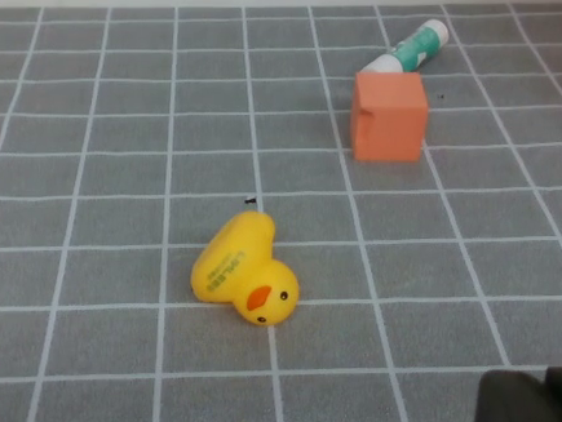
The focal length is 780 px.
- dist the point at x=94, y=134 to the point at x=394, y=226, in inches?
- 7.2 inches.
- Range to the point at x=67, y=81, in inches?
- 19.7 inches.
- Does the point at x=478, y=340 or the point at x=394, y=226 sit farther from the camera?
- The point at x=394, y=226.
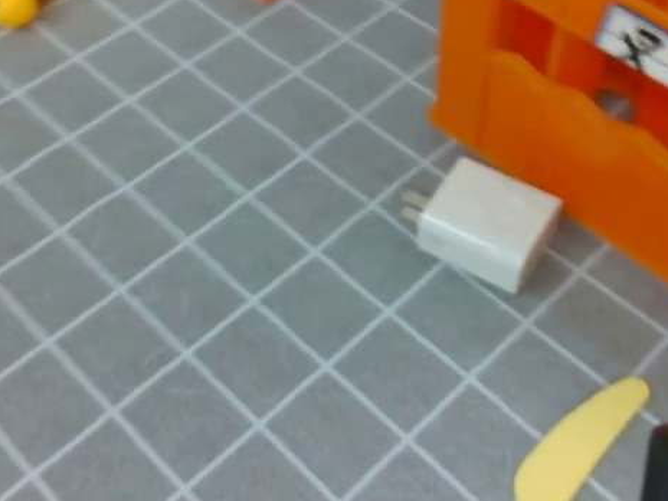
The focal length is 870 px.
- dist the point at x=621, y=432 to the point at x=559, y=97, in inches?
- 5.9 inches.
- Range to the point at x=621, y=432, in inches?
- 14.0 inches.
- Does the point at x=316, y=89 or the point at x=100, y=416 sit farther from the camera?
- The point at x=316, y=89.
